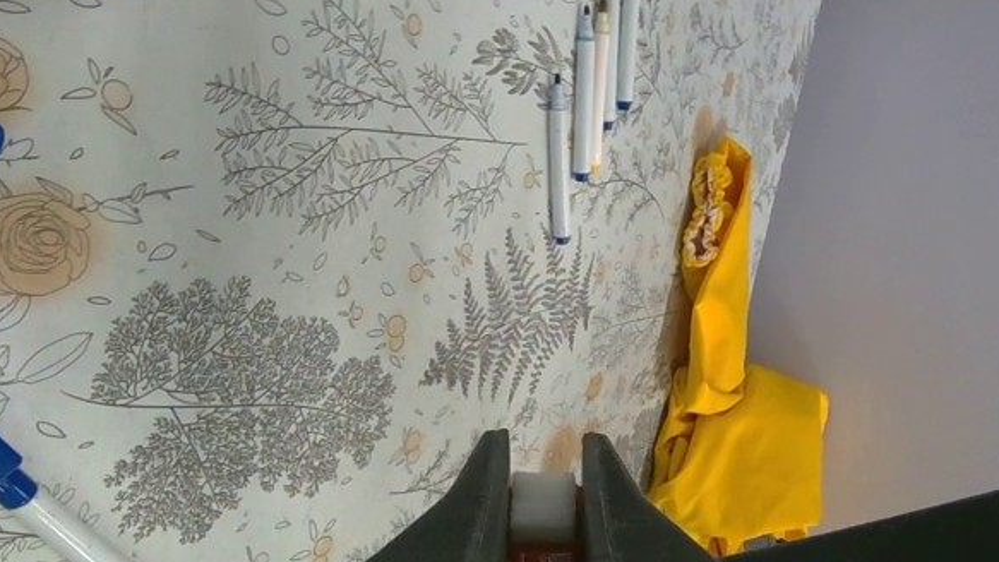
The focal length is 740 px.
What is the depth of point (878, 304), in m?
0.773
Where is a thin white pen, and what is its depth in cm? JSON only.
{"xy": [586, 17], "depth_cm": 36.6}
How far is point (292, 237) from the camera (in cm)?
25.1
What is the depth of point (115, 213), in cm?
19.9
